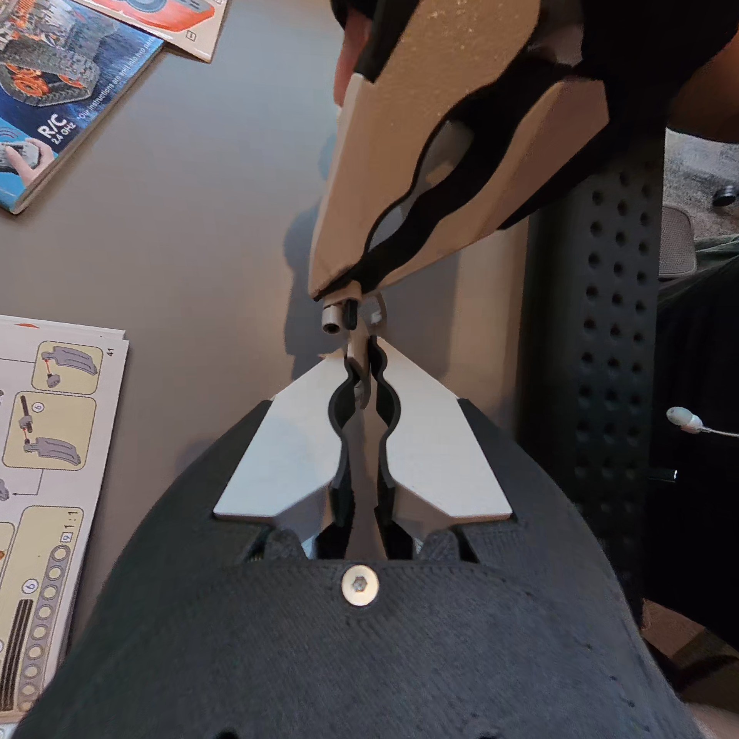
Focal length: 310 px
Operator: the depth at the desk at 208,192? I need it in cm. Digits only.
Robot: 17.3
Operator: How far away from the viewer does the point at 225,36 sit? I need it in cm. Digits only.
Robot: 17.8
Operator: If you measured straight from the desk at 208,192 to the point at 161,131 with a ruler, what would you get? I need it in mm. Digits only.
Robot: 39
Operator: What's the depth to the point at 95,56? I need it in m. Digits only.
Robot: 0.162
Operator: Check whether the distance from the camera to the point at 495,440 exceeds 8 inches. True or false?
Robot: false
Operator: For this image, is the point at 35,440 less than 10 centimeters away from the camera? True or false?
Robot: false
